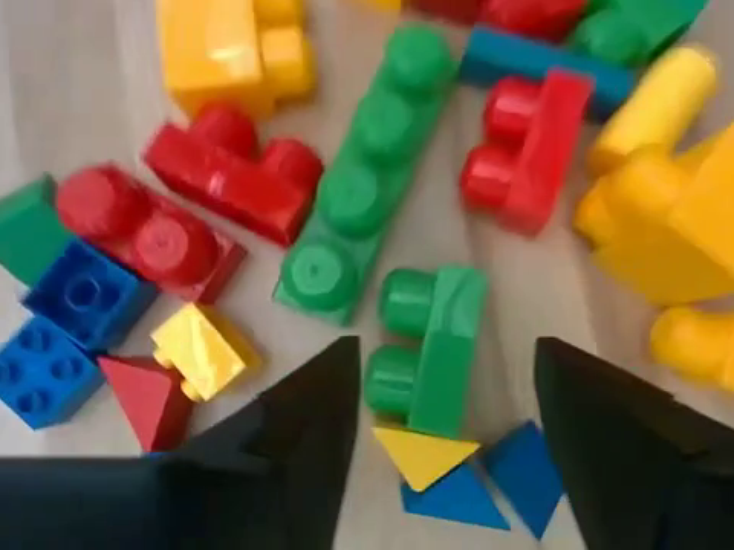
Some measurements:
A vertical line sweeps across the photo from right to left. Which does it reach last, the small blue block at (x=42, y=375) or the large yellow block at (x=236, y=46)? the small blue block
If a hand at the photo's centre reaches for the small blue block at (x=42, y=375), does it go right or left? left
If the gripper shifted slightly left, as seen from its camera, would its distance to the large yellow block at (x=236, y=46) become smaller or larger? smaller
